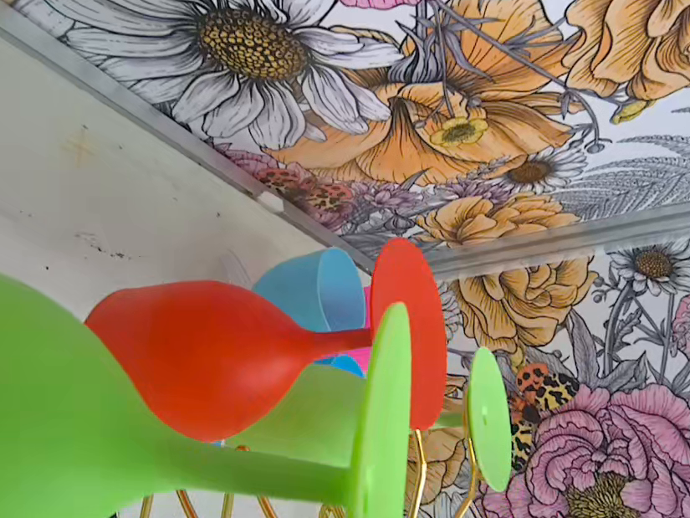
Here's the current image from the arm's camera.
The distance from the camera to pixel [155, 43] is 19.8 inches.
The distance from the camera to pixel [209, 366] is 10.1 inches.
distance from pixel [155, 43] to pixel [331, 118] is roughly 7.6 inches
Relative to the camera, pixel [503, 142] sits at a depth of 26.2 inches.
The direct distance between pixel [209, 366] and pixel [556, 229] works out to 29.6 inches.
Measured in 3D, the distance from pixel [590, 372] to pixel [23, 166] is 30.3 inches.
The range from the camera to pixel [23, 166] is 16.9 inches.
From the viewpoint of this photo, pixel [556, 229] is 35.0 inches away.
